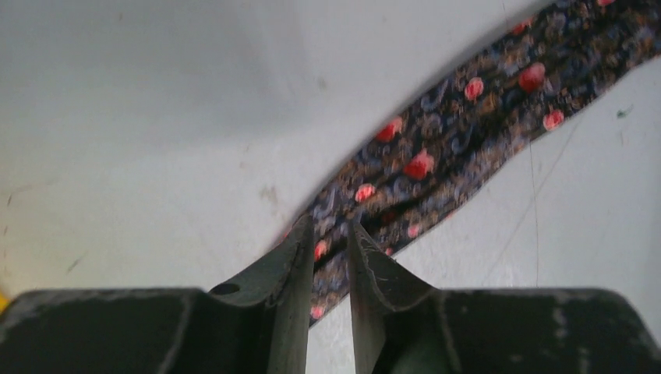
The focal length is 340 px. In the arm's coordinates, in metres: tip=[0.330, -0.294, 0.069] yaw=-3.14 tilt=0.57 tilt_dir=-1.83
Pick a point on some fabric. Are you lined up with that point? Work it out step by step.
Fabric: pixel (508, 97)
Spot straight below the gripper: (312, 186)
Gap right in the image ≈ 0.117 m
Gap up in the image ≈ 0.052 m
Image right, in the arm's axes = (cos(yaw), sin(yaw)) = (cos(-3.14), sin(-3.14)) = (-1.000, -0.002)
Image up, in the arm's axes = (-sin(yaw), cos(yaw)) = (0.002, -1.000)
Move = gap right · image right + gap up · image up = 0.117 · (-1.000, -0.002) + 0.052 · (0.002, -1.000) = (-0.117, -0.052) m
Target = tip + move = (0.330, -0.294) + (-0.117, -0.052) = (0.213, -0.346) m
Length of the move = √((-0.117)² + (-0.052)²) = 0.128 m
Lined up (within 0.02 m)? 0.128 ≥ 0.02, so no
